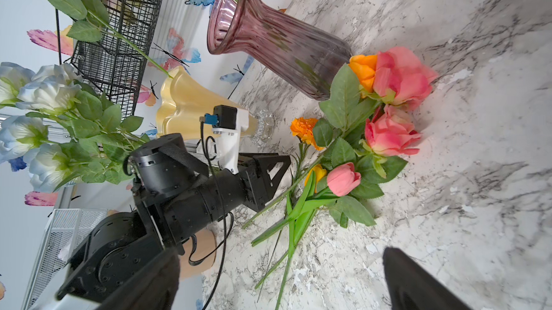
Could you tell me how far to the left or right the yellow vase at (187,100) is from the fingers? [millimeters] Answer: left: 157
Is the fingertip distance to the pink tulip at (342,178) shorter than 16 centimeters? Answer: No
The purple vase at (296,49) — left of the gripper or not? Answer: No
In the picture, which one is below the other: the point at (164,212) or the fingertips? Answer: The fingertips
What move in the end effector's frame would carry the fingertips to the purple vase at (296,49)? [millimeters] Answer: right: 26, up: 63, forward: 258
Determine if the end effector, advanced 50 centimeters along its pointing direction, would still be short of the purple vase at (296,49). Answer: No
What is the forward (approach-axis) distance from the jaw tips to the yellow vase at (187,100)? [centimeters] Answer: 29.3
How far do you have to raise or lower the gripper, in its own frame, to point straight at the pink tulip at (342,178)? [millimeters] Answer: down: 77
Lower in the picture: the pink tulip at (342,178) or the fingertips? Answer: The fingertips
